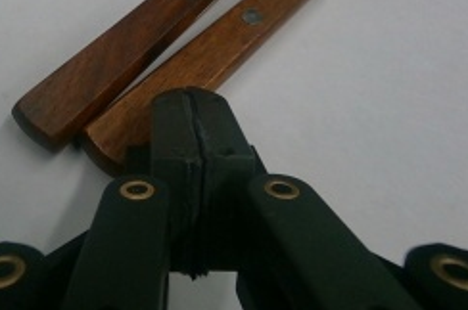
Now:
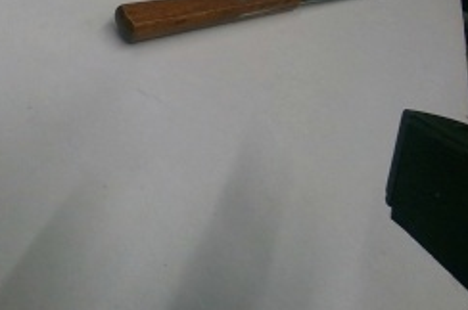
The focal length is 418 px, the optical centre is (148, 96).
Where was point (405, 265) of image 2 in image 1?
out of view
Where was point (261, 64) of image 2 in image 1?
[281, 112]
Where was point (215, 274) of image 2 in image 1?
out of view
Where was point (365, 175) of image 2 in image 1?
hidden
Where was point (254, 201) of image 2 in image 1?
out of view
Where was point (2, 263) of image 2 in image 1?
out of view
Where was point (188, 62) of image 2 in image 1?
hidden
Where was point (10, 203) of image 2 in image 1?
out of view
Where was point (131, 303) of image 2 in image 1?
out of view
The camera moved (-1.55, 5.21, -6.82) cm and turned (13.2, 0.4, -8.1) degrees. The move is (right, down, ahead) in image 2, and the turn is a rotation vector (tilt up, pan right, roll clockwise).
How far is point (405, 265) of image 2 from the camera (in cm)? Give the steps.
In image 1: out of view, so can't triangulate
Depth by eye ≈ 13.7 cm
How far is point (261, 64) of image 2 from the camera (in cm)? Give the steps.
In image 1: (281, 112)
Lens distortion: small
Corrected for the turn = (281, 112) rotated by (-13.2, -0.4, 8.1) degrees = (273, 230)
Shift in y = 230 - 64 = 166 px
Pixels from centre = 230 - 96 = 134 px
Depth = (focal length × move down - pixels from centre × move ahead) / shift = (418 × 5.21 - 134 × (-6.82)) / 166 = (2177.78 - (-913.88)) / 166 = 3091.66 / 166 = 18.6 cm
